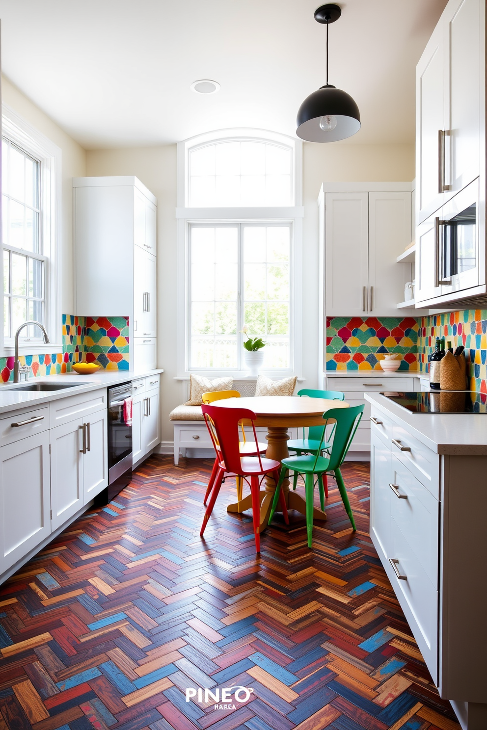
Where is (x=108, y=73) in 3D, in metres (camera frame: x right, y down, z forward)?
(-1.03, -2.22, 3.53)

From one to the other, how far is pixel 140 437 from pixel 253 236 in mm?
2462

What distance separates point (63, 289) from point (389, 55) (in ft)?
10.6

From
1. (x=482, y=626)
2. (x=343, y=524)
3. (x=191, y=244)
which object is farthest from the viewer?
(x=191, y=244)

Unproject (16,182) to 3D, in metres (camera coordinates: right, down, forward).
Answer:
(-1.82, -1.47, 3.71)

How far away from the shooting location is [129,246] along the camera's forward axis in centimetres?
431

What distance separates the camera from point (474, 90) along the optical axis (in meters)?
1.84

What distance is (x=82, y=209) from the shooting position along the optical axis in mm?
4438

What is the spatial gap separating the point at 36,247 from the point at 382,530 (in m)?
3.56

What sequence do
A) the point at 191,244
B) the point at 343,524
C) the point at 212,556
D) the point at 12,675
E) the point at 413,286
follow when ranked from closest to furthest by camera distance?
1. the point at 12,675
2. the point at 212,556
3. the point at 343,524
4. the point at 413,286
5. the point at 191,244

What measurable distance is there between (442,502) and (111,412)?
2.67 meters

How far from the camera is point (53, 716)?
58.4 inches

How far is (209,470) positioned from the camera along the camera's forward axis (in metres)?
4.36

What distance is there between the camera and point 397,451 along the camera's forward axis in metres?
1.98

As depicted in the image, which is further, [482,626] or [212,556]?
[212,556]

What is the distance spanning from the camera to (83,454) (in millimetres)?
3033

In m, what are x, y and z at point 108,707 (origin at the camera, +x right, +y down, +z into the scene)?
(-0.44, 1.12, 1.51)

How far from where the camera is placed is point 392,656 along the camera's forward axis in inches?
69.1

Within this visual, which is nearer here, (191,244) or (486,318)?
(486,318)

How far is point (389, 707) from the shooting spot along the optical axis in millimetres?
1514

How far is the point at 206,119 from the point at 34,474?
3.69 metres

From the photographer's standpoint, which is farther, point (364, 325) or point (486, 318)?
point (364, 325)

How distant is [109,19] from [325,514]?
136 inches
